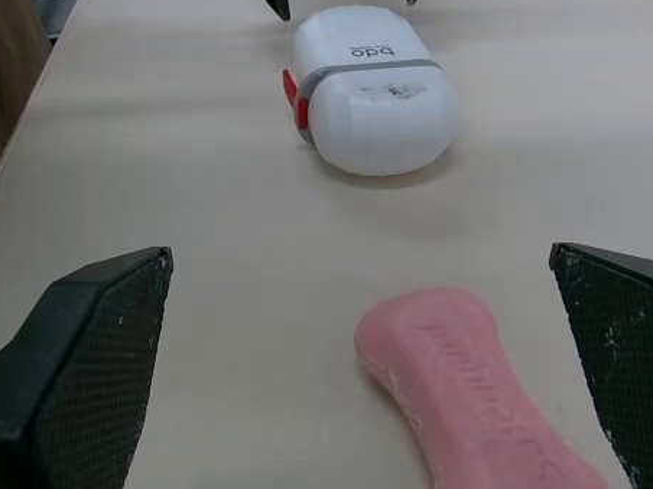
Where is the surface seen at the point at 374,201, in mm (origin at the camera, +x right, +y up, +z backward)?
(20, 19, -241)

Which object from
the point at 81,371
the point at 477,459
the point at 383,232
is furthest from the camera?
the point at 383,232

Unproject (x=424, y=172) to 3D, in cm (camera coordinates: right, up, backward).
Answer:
(4.4, 3.3, -25.5)

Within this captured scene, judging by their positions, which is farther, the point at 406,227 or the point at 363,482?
the point at 406,227

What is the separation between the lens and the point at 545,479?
0.14m

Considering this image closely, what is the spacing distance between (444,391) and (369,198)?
0.338 feet

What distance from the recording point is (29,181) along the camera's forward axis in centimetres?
25.1

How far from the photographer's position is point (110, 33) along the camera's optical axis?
328mm

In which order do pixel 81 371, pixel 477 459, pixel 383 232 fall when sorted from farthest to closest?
pixel 383 232 > pixel 477 459 > pixel 81 371

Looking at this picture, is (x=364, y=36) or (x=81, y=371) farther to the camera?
(x=364, y=36)

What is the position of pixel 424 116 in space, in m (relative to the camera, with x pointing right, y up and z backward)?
(0.040, 0.053, -0.232)

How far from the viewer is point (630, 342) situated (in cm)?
8.0

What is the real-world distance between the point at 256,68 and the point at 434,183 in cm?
12.4

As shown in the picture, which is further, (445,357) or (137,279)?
(445,357)

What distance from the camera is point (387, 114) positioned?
0.753ft

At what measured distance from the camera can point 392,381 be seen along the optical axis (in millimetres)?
172

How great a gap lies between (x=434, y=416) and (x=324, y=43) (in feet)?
0.56

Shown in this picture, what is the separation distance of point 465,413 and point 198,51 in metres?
0.25

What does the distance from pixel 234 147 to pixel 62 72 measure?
0.12m

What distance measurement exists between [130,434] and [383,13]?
246mm

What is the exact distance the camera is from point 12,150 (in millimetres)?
266

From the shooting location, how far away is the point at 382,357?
174mm

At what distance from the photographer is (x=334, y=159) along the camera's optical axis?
0.786 ft
